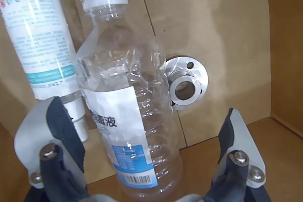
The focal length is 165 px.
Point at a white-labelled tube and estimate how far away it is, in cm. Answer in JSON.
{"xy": [34, 32], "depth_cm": 11.9}
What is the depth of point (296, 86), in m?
0.137
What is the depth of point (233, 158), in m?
0.080
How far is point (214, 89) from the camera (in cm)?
17.2
